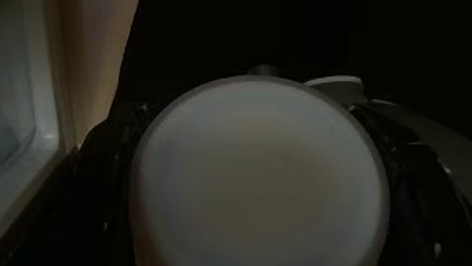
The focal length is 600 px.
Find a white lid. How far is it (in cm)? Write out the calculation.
Location: (259, 197)
Edges: (133, 192), (387, 192)
Size in pixels = 387 - 133 = 254 px
Actual size ~ 3.4 cm
Distance = focal length * actual size / size in pixels = 600 * 3.4 / 254 = 8.0 cm
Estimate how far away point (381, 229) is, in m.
0.077
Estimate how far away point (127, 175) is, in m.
0.082
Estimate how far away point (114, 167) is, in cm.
8.1
